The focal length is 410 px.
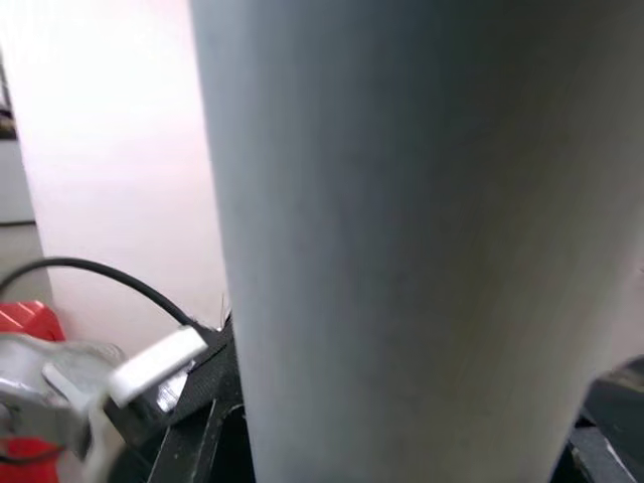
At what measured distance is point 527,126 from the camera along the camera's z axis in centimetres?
3.9

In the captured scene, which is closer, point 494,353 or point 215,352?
point 494,353

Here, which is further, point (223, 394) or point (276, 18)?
point (223, 394)

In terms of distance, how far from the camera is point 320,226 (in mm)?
46

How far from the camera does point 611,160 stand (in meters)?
0.04

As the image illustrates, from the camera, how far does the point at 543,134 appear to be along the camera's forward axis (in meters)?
0.04

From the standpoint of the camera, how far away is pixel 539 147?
40mm

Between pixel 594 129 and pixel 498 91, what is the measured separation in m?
0.01

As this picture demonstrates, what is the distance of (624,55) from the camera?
0.126ft

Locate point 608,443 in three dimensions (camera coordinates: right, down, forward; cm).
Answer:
(4.3, 3.2, 6.3)

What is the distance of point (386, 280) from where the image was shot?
0.05 metres

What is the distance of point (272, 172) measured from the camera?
0.153 feet

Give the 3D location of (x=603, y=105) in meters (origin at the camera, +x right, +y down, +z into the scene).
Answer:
(0.027, -0.013, 0.040)

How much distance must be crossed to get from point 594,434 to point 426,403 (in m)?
0.03

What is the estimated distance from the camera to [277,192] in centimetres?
4.7

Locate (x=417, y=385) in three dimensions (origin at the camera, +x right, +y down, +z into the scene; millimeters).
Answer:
(11, 18, 50)

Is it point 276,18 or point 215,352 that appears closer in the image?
point 276,18

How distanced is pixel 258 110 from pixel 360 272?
0.02 m

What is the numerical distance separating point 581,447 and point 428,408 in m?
0.03

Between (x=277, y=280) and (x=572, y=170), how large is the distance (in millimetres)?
35
